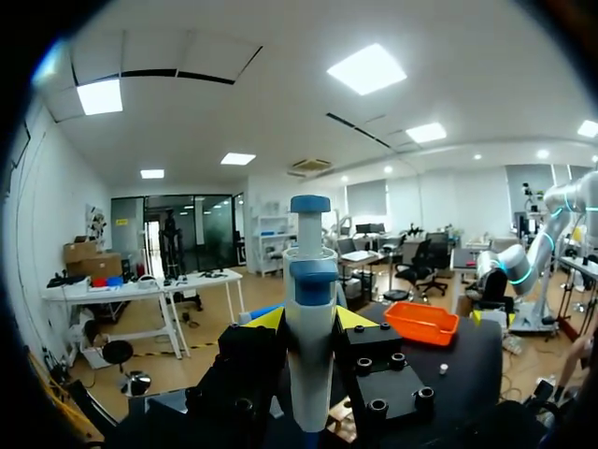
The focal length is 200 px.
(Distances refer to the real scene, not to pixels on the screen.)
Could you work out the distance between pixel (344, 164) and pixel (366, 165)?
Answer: 0.57 m.
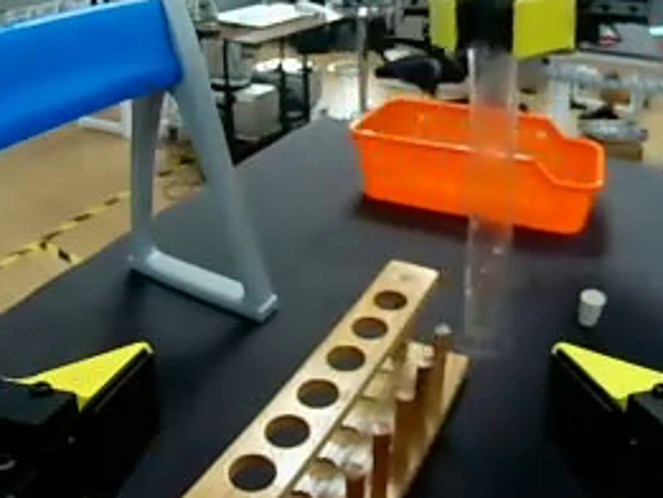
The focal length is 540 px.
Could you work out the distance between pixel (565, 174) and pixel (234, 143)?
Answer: 2.23 m.
